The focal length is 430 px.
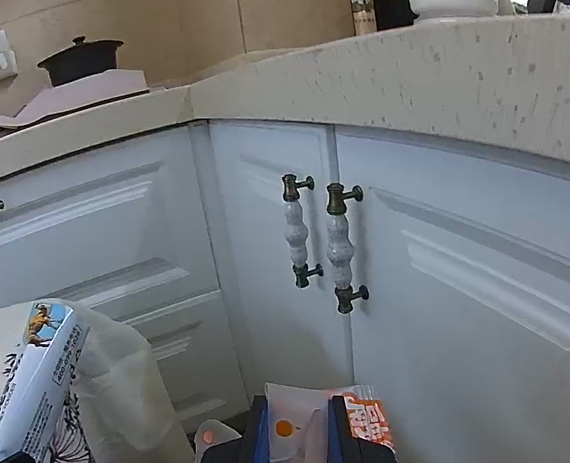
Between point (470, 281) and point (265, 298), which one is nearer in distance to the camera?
point (470, 281)

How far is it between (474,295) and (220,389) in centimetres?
73.8

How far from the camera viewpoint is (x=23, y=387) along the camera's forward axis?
0.471ft

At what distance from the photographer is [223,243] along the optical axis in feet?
2.58

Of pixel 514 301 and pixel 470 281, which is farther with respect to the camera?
pixel 470 281

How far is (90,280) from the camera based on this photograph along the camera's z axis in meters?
0.70

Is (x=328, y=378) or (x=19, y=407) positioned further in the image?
(x=328, y=378)

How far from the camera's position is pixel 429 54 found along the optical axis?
19.8 cm

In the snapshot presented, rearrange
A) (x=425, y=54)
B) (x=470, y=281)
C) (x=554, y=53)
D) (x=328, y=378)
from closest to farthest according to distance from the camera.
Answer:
(x=554, y=53) → (x=425, y=54) → (x=470, y=281) → (x=328, y=378)

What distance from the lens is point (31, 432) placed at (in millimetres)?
140

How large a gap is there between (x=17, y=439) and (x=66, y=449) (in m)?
0.20

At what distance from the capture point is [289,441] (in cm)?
11.6

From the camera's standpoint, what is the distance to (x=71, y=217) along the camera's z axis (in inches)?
25.87

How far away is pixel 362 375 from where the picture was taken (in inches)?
17.03

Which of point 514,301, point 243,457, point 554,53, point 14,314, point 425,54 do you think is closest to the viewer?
point 243,457

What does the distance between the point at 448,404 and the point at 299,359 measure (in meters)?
0.33

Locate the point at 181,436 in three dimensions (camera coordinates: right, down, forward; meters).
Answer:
(-0.145, 0.274, 0.523)

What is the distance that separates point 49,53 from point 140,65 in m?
0.28

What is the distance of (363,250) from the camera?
371 mm

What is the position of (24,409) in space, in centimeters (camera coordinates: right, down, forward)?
(-10.7, 6.7, 13.9)

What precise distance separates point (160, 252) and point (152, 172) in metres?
0.14

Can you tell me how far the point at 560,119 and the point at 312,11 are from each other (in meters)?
0.78

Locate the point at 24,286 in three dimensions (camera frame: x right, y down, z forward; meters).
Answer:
(-0.451, 0.078, 0.641)
